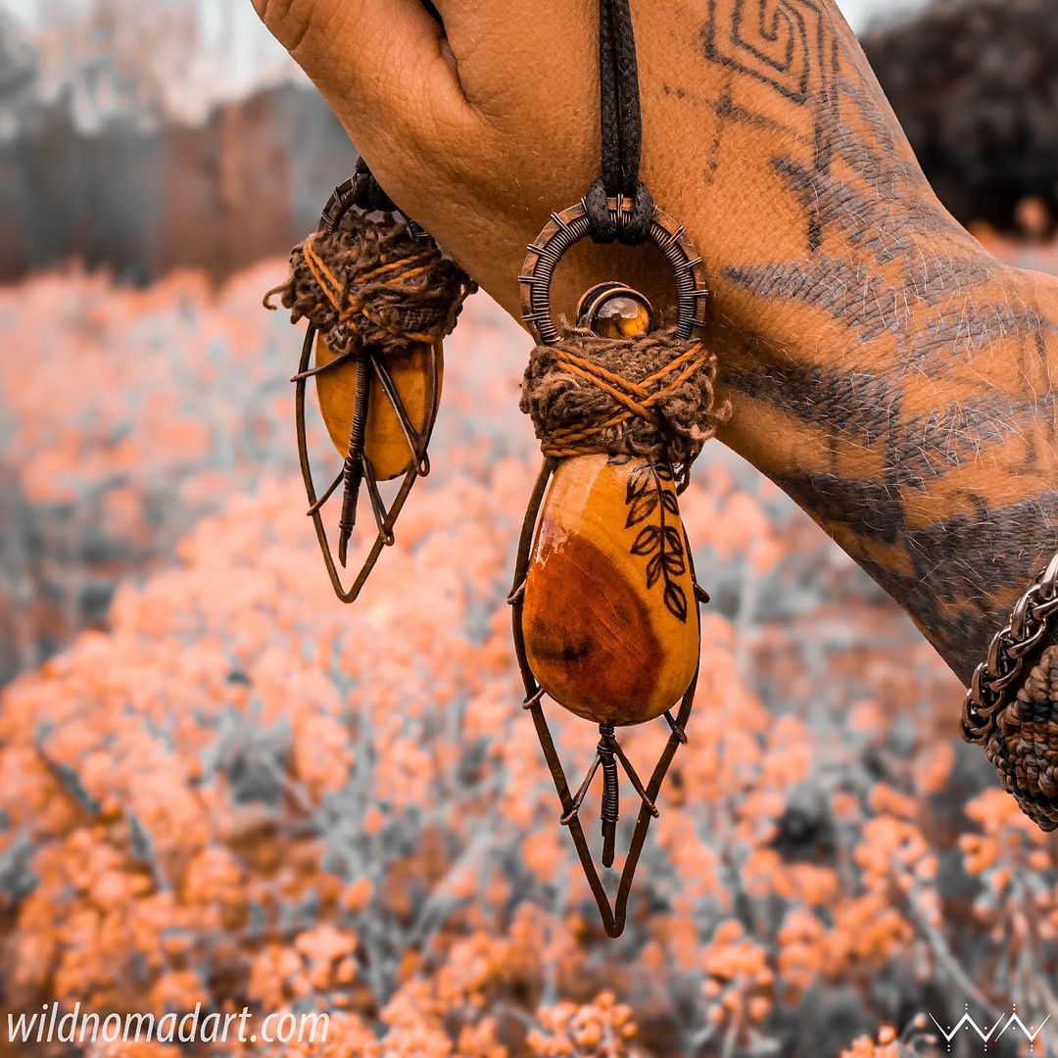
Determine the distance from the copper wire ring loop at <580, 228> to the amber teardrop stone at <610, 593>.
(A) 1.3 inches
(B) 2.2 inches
(B)
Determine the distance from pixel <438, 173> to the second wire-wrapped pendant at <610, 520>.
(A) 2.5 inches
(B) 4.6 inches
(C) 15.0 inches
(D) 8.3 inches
(A)
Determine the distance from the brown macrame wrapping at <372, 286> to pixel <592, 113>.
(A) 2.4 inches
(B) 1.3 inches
(A)
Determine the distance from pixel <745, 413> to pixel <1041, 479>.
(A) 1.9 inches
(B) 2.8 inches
(A)
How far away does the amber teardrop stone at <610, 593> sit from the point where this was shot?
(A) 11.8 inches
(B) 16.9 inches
(A)
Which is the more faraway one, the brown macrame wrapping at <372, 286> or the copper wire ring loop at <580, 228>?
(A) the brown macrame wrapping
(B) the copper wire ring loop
(A)
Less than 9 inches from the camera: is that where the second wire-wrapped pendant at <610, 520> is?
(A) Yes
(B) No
(B)
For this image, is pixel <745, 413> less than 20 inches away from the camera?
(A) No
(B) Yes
(B)
